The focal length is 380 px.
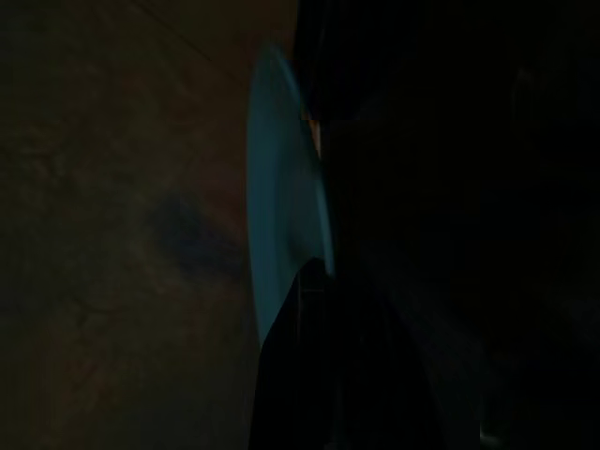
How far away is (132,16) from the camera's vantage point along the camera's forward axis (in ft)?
1.187

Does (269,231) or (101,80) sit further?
(101,80)

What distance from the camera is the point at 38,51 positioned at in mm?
283

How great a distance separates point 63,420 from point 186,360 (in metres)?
0.123

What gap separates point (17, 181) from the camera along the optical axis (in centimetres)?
26.5

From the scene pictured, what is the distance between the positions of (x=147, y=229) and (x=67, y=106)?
0.122 meters

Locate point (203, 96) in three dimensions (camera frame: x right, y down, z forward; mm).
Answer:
(-112, -147, 436)

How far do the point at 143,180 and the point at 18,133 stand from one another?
0.109 metres

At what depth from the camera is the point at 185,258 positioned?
0.398 m

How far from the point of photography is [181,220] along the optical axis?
398mm

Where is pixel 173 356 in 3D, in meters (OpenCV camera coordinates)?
(-0.125, 0.131, 0.374)

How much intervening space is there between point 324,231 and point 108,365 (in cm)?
29.5

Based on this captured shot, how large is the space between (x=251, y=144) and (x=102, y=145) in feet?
0.531

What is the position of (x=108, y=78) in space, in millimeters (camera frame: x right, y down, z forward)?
(-171, -130, 335)

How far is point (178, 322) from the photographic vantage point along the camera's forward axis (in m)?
0.383

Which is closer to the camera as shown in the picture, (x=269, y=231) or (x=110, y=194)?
(x=269, y=231)

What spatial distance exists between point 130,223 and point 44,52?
0.148 m

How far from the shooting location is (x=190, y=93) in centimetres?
42.0

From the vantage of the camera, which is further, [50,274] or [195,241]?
[195,241]

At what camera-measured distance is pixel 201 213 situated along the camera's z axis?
0.423 m

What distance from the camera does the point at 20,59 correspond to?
0.271 meters
